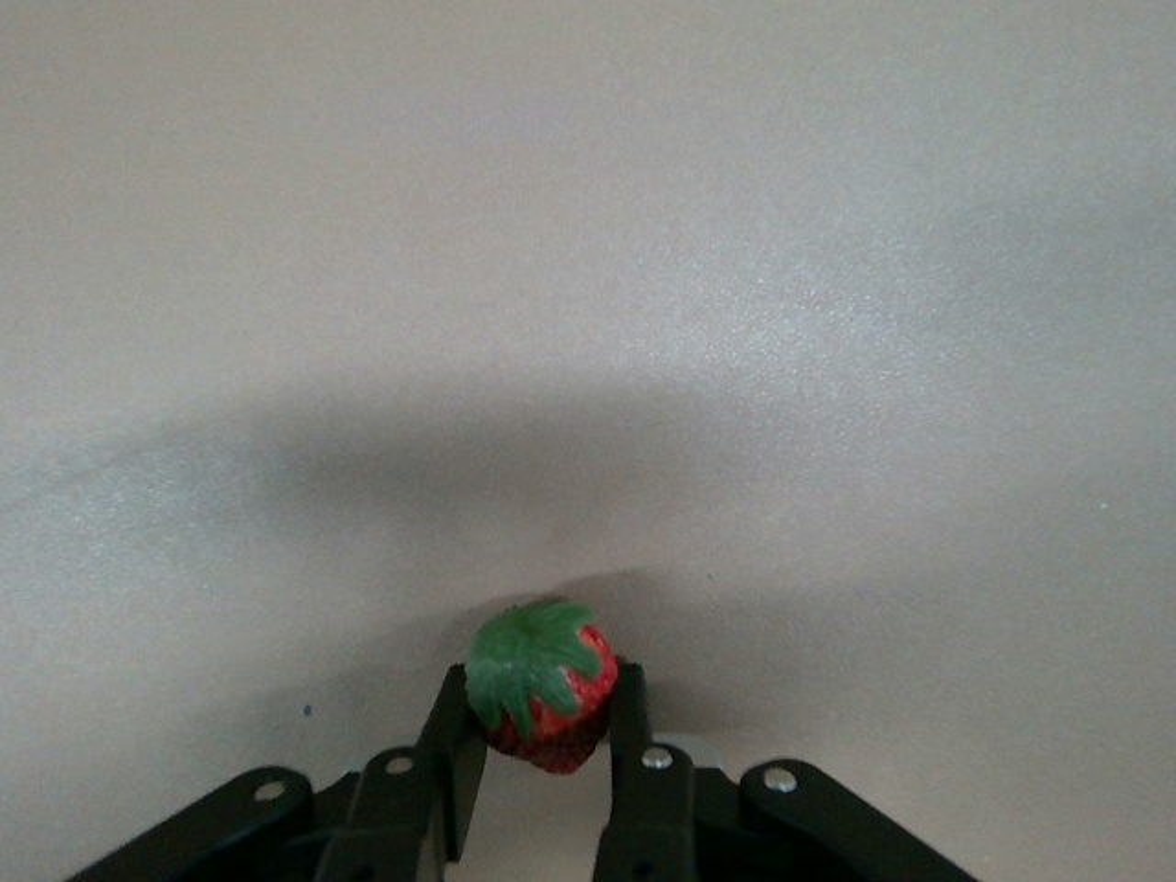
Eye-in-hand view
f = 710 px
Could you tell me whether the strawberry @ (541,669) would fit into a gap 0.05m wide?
Yep.
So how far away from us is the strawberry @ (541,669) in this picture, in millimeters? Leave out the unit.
141
